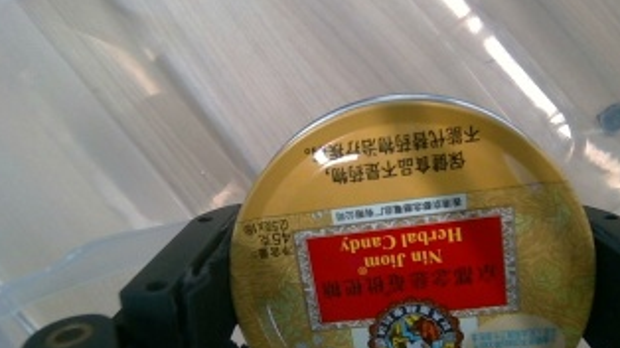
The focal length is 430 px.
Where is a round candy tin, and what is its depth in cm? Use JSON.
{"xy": [413, 252], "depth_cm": 6.9}
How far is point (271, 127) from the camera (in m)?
0.167
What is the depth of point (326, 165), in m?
0.068
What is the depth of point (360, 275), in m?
0.070
